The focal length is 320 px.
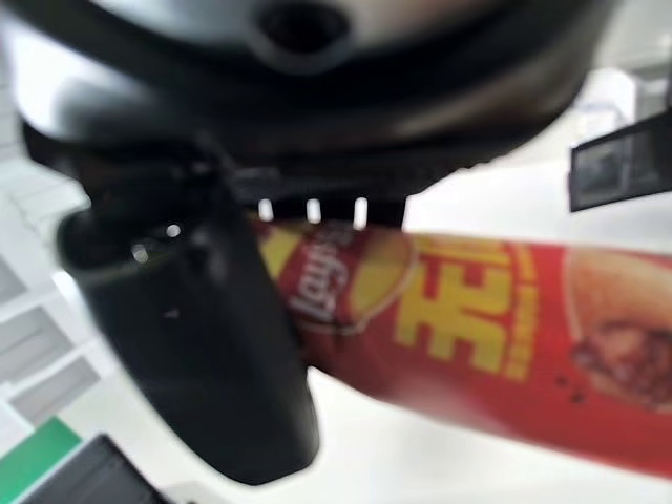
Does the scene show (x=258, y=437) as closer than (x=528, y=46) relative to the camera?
No

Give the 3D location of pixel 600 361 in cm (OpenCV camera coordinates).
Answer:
(6.3, 2.4, 7.6)

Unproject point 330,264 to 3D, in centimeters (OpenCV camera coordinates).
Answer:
(-0.1, 0.0, 8.7)

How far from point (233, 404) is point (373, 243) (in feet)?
0.179

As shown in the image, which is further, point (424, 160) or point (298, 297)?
point (298, 297)

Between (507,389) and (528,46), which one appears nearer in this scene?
(528,46)

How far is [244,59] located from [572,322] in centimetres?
9.1

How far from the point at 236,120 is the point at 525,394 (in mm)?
87

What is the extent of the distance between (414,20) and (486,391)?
0.080m

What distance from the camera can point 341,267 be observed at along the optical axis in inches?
3.42

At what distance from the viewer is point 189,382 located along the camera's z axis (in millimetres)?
57

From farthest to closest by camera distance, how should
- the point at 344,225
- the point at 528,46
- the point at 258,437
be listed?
the point at 344,225, the point at 258,437, the point at 528,46

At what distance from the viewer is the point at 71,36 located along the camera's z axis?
0.040 metres

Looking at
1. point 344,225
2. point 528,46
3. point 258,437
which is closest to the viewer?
point 528,46

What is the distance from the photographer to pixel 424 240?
0.098 metres

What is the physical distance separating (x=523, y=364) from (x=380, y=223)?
0.063 meters

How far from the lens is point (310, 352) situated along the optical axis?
84 millimetres

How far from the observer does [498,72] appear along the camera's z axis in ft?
0.152

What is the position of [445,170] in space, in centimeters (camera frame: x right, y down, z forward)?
(2.3, -2.0, 6.8)

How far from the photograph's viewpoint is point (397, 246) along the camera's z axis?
0.094 meters

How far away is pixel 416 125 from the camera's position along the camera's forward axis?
0.169ft

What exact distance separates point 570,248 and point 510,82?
6.6 cm

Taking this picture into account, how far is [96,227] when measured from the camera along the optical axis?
0.164ft
